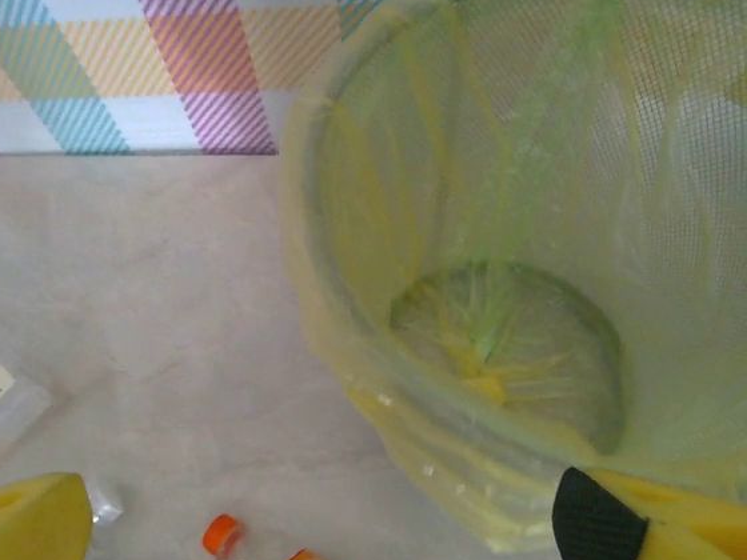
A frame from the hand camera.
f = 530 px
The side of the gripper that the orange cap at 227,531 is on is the left.
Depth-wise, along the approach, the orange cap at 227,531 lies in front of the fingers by 20.8 centimetres.
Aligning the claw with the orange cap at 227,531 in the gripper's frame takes 6.8 centimetres to the left and 25.7 centimetres down.
